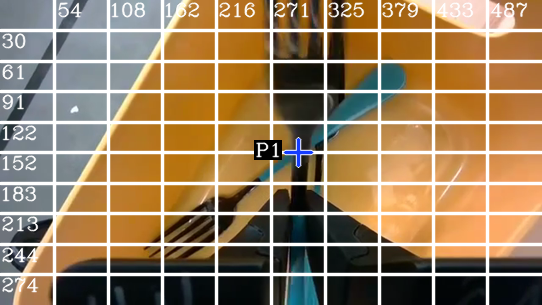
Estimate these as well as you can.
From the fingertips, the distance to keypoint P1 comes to 2.7 cm.
